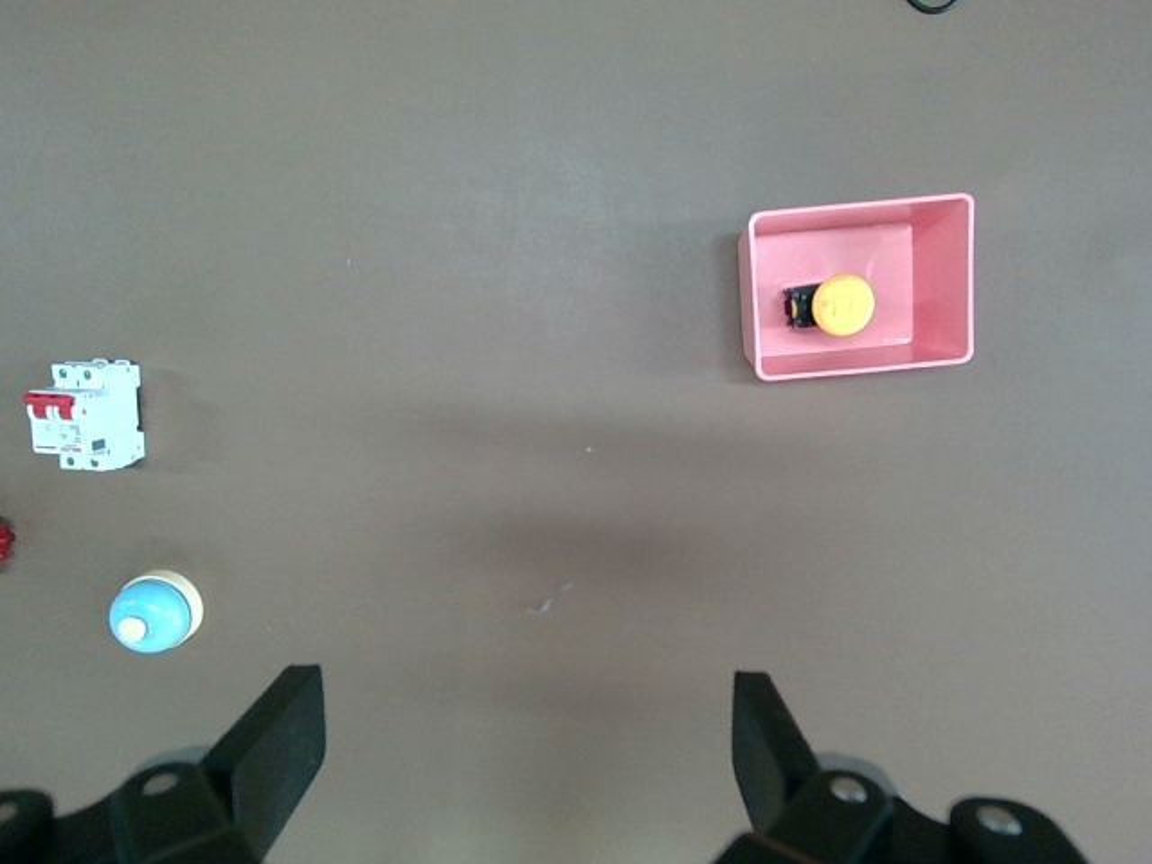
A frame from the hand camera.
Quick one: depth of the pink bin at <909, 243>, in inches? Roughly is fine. 20 inches
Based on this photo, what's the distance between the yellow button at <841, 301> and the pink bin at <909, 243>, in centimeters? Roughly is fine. 12 centimeters
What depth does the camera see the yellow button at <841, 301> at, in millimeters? 438 millimeters
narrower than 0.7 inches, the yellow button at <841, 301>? no
